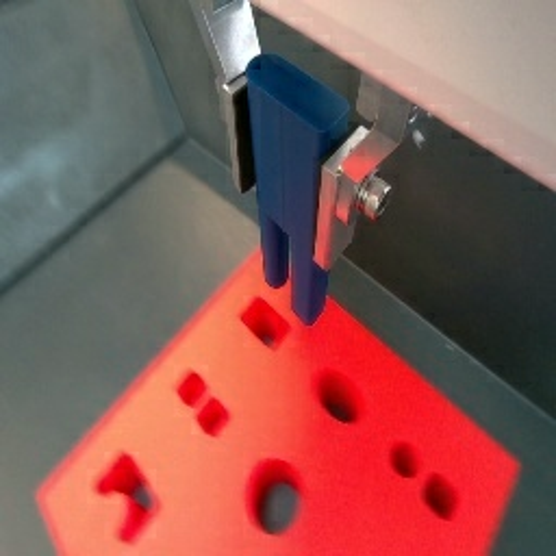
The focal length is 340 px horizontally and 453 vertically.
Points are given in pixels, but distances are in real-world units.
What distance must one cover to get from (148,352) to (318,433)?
18.6 centimetres

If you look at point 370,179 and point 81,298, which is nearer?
point 370,179

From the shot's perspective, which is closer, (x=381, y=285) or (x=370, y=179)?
(x=370, y=179)

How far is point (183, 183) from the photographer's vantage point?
0.454 metres

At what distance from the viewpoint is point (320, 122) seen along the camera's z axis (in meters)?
0.111

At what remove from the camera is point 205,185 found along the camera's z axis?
0.448 m

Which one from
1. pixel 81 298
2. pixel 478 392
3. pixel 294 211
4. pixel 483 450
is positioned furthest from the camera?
pixel 81 298

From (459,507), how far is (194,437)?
0.177 meters

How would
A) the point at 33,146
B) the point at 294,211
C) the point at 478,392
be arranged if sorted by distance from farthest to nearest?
the point at 33,146 → the point at 478,392 → the point at 294,211

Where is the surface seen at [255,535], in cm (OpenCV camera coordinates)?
(-1.0, 12.1, 21.1)

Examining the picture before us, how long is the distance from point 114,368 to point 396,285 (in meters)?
0.286

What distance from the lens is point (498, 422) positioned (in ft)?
0.906

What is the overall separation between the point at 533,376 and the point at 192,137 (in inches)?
17.90

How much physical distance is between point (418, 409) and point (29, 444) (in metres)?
0.332

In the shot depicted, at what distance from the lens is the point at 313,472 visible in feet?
0.739

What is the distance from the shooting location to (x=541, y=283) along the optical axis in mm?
240

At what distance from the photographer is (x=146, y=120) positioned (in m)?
0.476

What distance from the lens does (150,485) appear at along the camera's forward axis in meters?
0.230

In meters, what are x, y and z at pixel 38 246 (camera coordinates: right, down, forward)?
(-0.285, -0.029, 0.409)

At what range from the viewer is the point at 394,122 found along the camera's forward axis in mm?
100

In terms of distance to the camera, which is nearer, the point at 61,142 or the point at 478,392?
the point at 478,392

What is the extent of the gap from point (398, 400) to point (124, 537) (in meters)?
0.199

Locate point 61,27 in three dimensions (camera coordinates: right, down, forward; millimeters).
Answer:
(-272, -244, 435)
